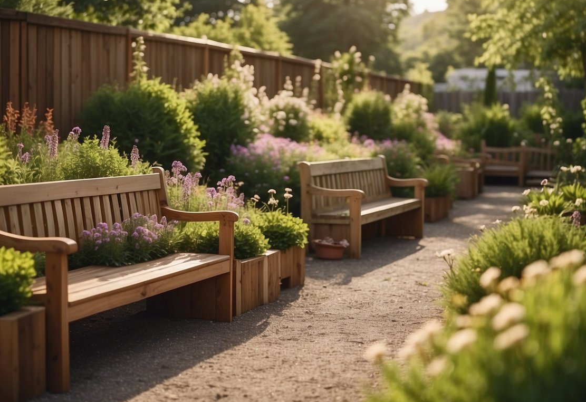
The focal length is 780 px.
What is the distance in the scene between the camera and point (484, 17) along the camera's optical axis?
62.4 ft

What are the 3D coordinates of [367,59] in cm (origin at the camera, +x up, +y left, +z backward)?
(789, -414, -4317)

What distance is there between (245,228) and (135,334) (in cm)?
132

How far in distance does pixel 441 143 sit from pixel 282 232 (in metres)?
11.0

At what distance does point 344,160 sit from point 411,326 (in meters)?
4.31

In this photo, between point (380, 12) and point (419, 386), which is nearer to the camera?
point (419, 386)

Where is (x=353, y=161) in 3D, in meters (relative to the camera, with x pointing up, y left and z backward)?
(0.51, -0.78, -10.00)

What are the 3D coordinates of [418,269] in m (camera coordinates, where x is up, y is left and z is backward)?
(-0.72, -1.33, -8.22)

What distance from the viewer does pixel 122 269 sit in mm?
5184

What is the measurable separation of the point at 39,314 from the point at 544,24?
47.8 feet

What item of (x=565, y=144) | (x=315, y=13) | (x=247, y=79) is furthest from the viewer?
(x=315, y=13)

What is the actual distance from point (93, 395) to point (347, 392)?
1.37m

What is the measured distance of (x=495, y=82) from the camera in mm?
24895

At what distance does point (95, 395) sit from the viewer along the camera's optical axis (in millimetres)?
4162

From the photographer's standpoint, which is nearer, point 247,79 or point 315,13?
point 247,79

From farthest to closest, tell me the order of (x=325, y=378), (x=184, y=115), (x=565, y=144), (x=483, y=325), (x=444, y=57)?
(x=444, y=57) → (x=565, y=144) → (x=184, y=115) → (x=325, y=378) → (x=483, y=325)

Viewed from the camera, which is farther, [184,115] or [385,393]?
[184,115]

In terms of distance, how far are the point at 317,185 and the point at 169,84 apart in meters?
3.55

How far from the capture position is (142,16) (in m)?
16.9

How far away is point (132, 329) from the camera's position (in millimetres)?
5625

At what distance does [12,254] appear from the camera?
162 inches

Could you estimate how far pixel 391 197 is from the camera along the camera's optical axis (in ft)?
36.7

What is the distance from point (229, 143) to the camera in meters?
10.6
